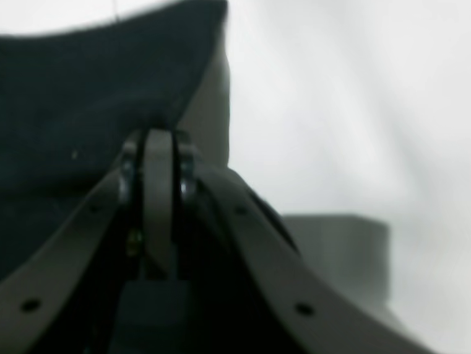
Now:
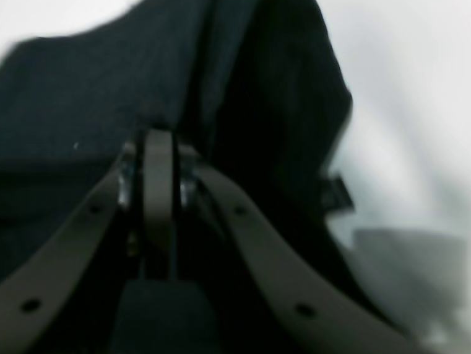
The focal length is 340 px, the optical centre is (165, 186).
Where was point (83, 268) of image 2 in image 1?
on the gripper
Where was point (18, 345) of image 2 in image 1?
on the gripper
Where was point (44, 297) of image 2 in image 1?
on the gripper
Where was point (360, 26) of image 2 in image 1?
out of view
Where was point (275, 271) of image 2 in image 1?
on the gripper
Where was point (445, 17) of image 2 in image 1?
out of view
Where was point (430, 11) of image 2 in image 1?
out of view
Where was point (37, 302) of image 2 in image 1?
on the gripper
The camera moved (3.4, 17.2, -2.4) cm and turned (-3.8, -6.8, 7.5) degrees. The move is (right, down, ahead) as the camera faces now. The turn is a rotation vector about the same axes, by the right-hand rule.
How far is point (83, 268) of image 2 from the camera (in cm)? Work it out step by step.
In image 1: it moves with the camera, so can't triangulate
Depth by eye ≈ 6.6 cm
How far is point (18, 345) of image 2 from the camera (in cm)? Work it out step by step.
In image 1: it moves with the camera, so can't triangulate
Depth by eye ≈ 4.9 cm
